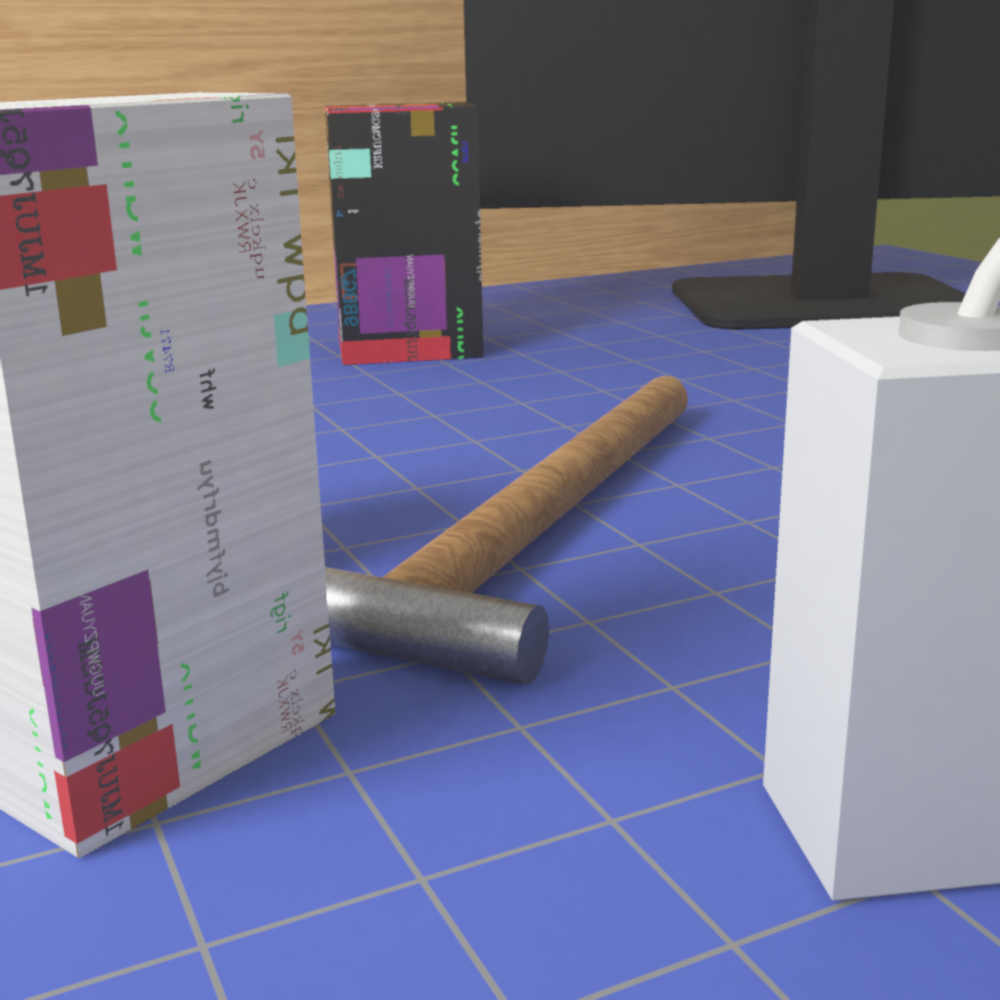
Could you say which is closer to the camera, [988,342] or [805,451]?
[988,342]

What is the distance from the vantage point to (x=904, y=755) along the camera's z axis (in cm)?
29.3

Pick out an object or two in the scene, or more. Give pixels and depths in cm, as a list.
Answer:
- hammer (481, 549): 47.4 cm
- box (406, 231): 81.3 cm

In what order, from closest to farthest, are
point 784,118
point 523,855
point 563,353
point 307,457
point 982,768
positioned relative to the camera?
1. point 982,768
2. point 523,855
3. point 307,457
4. point 563,353
5. point 784,118

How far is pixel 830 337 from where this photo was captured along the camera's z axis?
289 millimetres

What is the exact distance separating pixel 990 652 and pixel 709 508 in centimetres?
28.4

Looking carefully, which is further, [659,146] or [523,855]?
[659,146]

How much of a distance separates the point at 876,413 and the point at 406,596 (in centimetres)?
20.0

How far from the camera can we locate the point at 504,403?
2.432 ft

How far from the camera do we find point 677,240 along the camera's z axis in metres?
1.322

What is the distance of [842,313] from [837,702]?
2.210ft

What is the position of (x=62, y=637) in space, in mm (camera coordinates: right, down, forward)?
(-109, 34, 311)

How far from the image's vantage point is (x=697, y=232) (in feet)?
4.362

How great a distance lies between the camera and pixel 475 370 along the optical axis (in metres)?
0.818

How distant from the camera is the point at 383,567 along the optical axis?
0.511 meters

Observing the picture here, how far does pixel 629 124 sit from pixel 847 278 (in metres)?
0.205

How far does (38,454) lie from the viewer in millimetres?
295

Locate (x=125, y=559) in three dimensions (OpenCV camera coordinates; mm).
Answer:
(-96, 15, 321)
